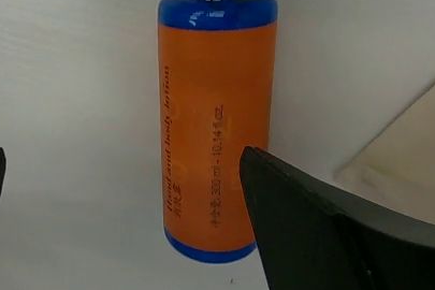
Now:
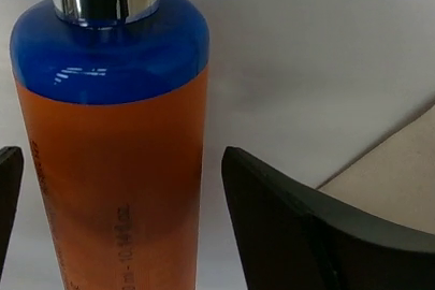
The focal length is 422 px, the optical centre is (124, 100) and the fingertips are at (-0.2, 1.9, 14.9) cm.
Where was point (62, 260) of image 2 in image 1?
[169, 163]
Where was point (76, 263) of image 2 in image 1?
[180, 161]
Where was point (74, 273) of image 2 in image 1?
[177, 172]
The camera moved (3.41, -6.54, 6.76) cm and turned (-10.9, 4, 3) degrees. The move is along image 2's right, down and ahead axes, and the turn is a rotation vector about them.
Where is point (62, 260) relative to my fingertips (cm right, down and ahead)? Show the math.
Match in image 1: (169, 163)
Lens distortion: small
With the camera's turn undone = (169, 163) rotated by (10.9, -4, -3) degrees = (140, 81)
Disparity in y = 81 - 260 = -179 px
Pixels from centre = 81 - 100 = -19 px
Depth = (focal length * move down - pixels from centre * move ahead) / disparity = (422 * (-6.54) - (-19) * 6.76) / (-179) = (-2759.88 - (-128.44)) / (-179) = -2631.44 / (-179) = 14.7 cm
Right of the camera = (x - centre x) * depth / focal length = (62 - 124) * 14.7 / 422 = -2.2 cm
Down from the camera = (y - centre y) * depth / focal length = (260 - 100) * 14.7 / 422 = 5.6 cm
From the fingertips = (right, down, depth) - fingertips = (-2.2, 5.6, 14.7) - (-0.2, 1.9, 14.9) = (-2.0, 3.7, -0.2) cm
Would closing now pinch that exact spot? no
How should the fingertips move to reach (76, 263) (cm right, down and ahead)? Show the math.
Match in image 1: (180, 161)
Lens distortion: small
With the camera's turn undone = (180, 161) rotated by (10.9, -4, -3) degrees = (151, 78)
Disparity in y = 78 - 263 = -185 px
Pixels from centre = 78 - 100 = -22 px
Depth = (focal length * move down - pixels from centre * move ahead) / disparity = (422 * (-6.54) - (-22) * 6.76) / (-185) = (-2759.88 - (-148.72)) / (-185) = -2611.16 / (-185) = 14.1 cm
Right of the camera = (x - centre x) * depth / focal length = (76 - 124) * 14.1 / 422 = -1.6 cm
Down from the camera = (y - centre y) * depth / focal length = (263 - 100) * 14.1 / 422 = 5.4 cm
From the fingertips = (right, down, depth) - fingertips = (-1.6, 5.4, 14.1) - (-0.2, 1.9, 14.9) = (-1.4, 3.5, -0.8) cm
Would closing now pinch that exact spot? maybe
